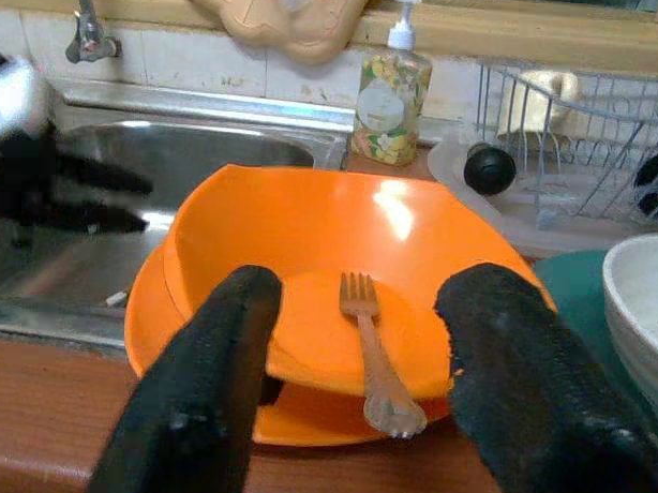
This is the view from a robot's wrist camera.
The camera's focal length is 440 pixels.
Q: Depth estimate for the fork at pixel x=373, y=352, please.
A: around 20.1 cm
Q: Looking at this photo, what's the depth of the surface at x=414, y=343?
A: around 24.0 cm
Q: Depth estimate for the surface at x=420, y=462, please.
A: around 19.5 cm
Q: the surface at x=489, y=416 further than 11 cm from cam
Yes or no?
A: no
Q: Estimate the distance between the camera and the surface at x=526, y=59.
A: around 56.9 cm
Q: Tell me whether the surface at x=267, y=157 is closer to the camera than the surface at x=392, y=81. Yes or no?
A: no
